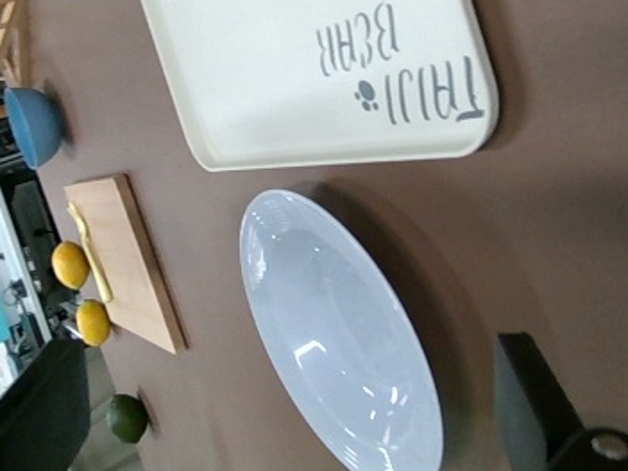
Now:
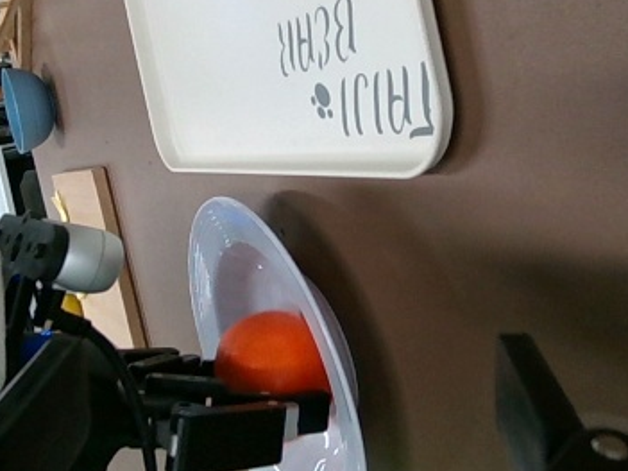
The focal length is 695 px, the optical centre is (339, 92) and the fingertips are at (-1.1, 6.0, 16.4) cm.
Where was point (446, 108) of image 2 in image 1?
[493, 94]
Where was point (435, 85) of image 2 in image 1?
[481, 74]
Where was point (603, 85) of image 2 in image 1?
out of view
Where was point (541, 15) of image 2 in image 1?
[573, 8]
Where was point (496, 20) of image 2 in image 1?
[532, 16]
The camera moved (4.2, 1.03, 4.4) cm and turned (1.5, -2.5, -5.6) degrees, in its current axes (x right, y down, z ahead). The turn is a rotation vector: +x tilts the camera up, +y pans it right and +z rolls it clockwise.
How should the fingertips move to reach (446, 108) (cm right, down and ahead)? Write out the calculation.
In image 1: (493, 94)
Lens distortion: small
Corrected for the turn = (493, 94) rotated by (-1.5, 2.5, 5.6) degrees = (523, 129)
Parallax in x = 523 − 446 = 77 px
Pixels from centre = 523 − 339 = 184 px
Depth = (focal length × move right − pixels from centre × move ahead) / parallax = (695 × 4.2 − 184 × 4.4) / 77 = (2919 − 809.6) / 77 = 2109.4 / 77 = 27.4 cm
Right of the camera = (x − centre x) × depth / focal length = (446 − 339) × 27.4 / 695 = 4.2 cm
Down from the camera = (y − centre y) × depth / focal length = (108 − 92) × 27.4 / 695 = 0.6 cm
From the fingertips = (right, down, depth) − fingertips = (4.2, 0.6, 27.4) − (-1.1, 6.0, 16.4) = (5.3, -5.4, 11.0) cm
Would closing now pinch that exact spot? no
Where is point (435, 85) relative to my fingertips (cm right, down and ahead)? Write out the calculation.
In image 1: (481, 74)
Lens distortion: small
Corrected for the turn = (481, 74) rotated by (-1.5, 2.5, 5.6) degrees = (513, 108)
Parallax in x = 513 − 435 = 78 px
Pixels from centre = 513 − 339 = 174 px
Depth = (focal length × move right − pixels from centre × move ahead) / parallax = (695 × 4.2 − 174 × 4.4) / 78 = (2919 − 765.6) / 78 = 2153.4 / 78 = 27.6 cm
Right of the camera = (x − centre x) × depth / focal length = (435 − 339) × 27.6 / 695 = 3.8 cm
Down from the camera = (y − centre y) × depth / focal length = (85 − 92) × 27.6 / 695 = -0.3 cm
From the fingertips = (right, down, depth) − fingertips = (3.8, -0.3, 27.6) − (-1.1, 6.0, 16.4) = (4.9, -6.3, 11.2) cm
Would closing now pinch that exact spot? no
